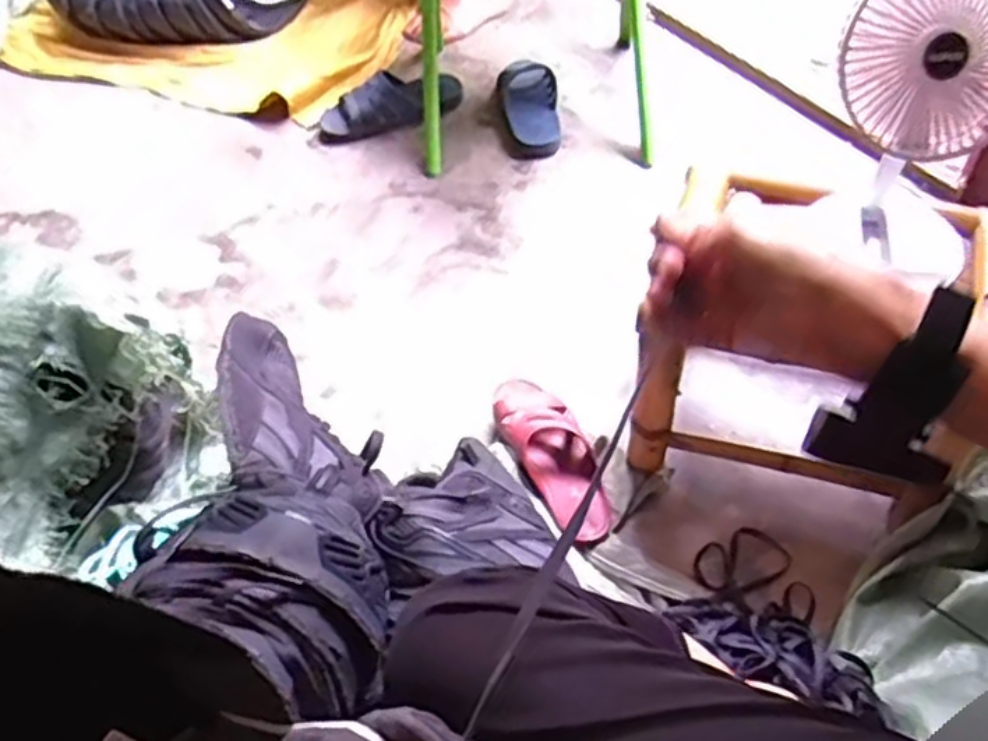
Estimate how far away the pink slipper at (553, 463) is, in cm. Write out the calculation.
Edges: (507, 381), (605, 536)
Physical span across the line of sight ≈ 21.5 cm
Span in pixels = √((605 - 507)² + (536 - 381)²) = 183 px
Focal length ≈ 850 px
Distance from the camera = focal length · physical span / span in pixels = 850 · 21.5 / 183 = 99.9 cm
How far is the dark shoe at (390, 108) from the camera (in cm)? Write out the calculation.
Edges: (319, 123), (462, 84)
Physical span across the line of sight ≈ 24.3 cm
Span in pixels = √((462 - 319)² + (123 - 84)²) = 148 px
Distance from the camera = focal length · physical span / span in pixels = 850 · 24.3 / 148 = 139.6 cm
